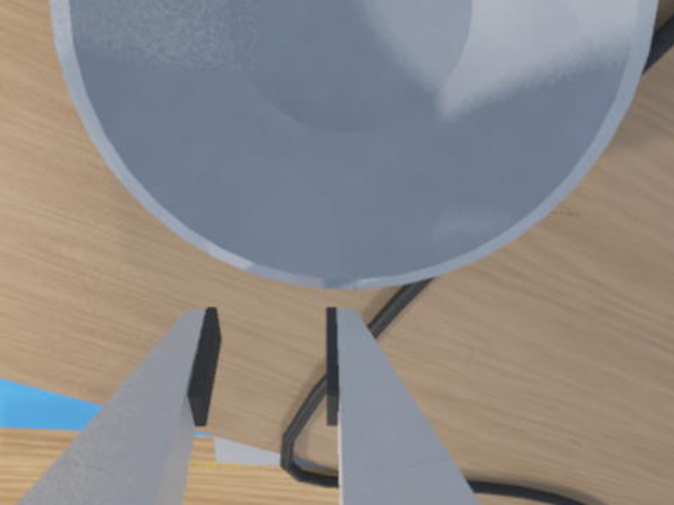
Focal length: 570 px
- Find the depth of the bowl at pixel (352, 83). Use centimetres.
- about 13.0 cm
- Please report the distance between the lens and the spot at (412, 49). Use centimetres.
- about 12.5 cm
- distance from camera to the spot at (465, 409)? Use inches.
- about 8.3 in
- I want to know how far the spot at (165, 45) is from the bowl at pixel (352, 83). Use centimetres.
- about 4.1 cm
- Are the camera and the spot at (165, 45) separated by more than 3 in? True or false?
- true
